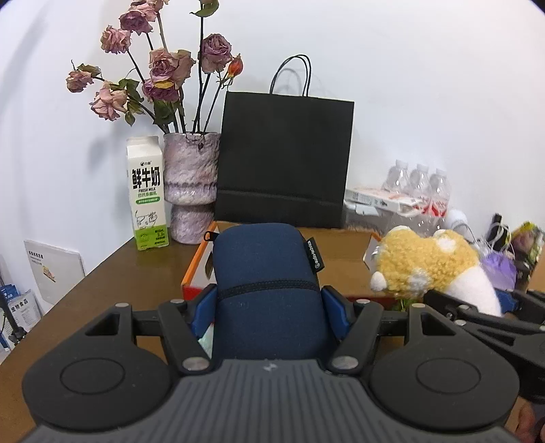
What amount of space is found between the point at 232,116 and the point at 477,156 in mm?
658

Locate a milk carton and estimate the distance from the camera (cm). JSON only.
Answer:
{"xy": [146, 191], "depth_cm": 46.1}

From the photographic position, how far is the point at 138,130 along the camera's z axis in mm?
567

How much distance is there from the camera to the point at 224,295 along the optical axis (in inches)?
5.42

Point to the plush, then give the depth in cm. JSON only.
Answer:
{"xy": [426, 266], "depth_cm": 16.2}

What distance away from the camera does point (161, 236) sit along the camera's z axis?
0.51 meters

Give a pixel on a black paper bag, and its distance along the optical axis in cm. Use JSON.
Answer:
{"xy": [283, 160], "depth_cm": 47.2}

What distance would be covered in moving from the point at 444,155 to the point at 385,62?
28.1 centimetres

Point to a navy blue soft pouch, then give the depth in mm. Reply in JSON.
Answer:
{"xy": [267, 273], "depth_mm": 146}

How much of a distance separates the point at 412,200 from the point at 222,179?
15.26 inches

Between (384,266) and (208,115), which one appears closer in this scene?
(384,266)

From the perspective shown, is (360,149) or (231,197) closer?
(231,197)

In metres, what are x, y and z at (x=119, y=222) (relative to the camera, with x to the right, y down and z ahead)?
(-0.452, -0.014, 0.661)

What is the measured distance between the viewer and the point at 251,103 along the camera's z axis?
445 mm

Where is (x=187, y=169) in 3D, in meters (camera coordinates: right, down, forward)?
(-0.163, -0.112, 0.469)

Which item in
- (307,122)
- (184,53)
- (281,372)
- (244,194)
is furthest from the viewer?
(244,194)

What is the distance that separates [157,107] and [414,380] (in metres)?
0.55

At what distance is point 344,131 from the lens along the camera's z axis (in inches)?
17.04

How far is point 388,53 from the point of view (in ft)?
1.50

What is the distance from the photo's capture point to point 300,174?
47.6cm

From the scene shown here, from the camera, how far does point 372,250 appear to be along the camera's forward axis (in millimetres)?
486
